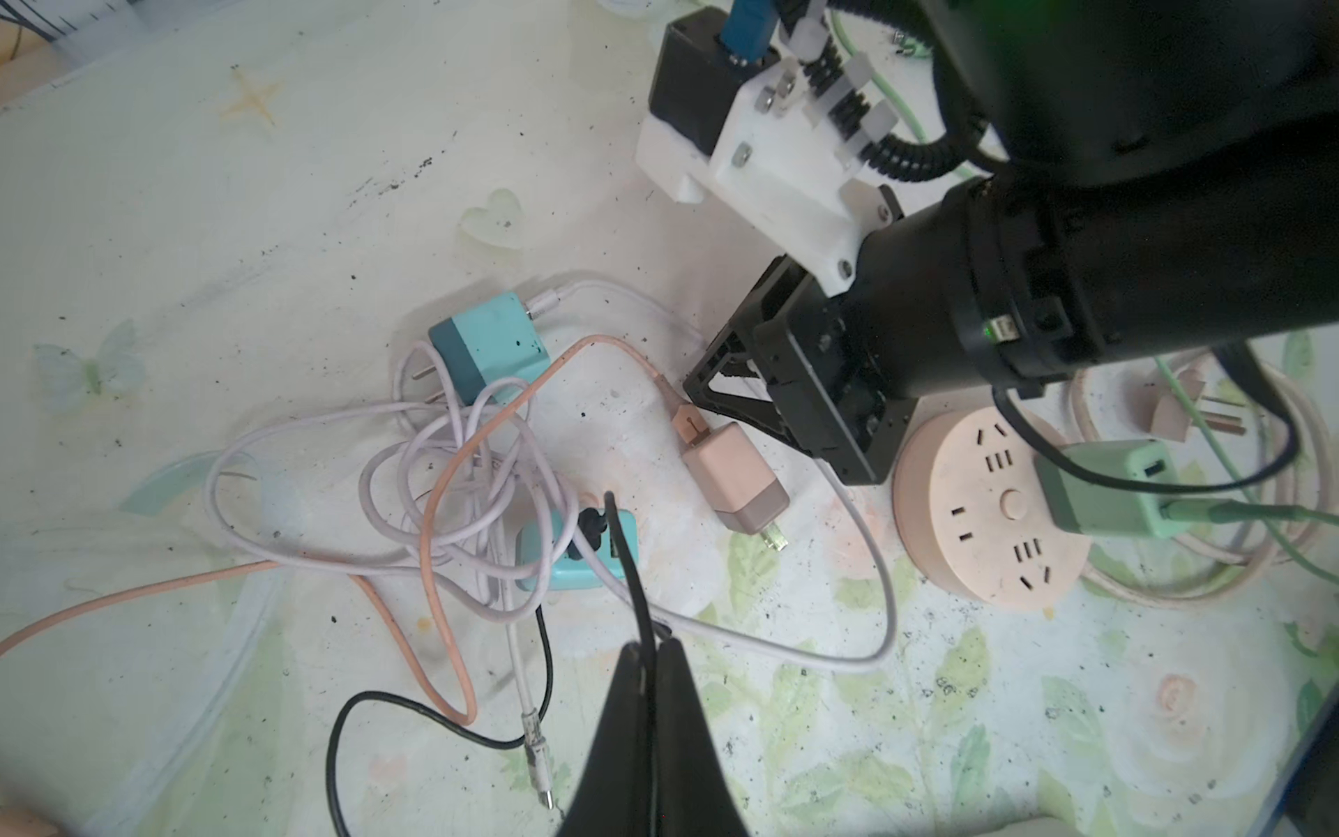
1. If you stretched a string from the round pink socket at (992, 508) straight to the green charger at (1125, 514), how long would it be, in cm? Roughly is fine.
approx 5 cm
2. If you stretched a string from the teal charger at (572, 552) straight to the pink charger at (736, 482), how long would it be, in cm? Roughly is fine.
approx 8 cm
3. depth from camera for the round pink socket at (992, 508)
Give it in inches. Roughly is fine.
10 in.
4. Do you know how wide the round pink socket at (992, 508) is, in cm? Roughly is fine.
Maybe 8 cm.
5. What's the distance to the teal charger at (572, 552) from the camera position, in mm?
Maybe 209 mm.
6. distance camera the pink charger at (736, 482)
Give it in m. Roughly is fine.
The pink charger at (736, 482) sits about 0.22 m away.
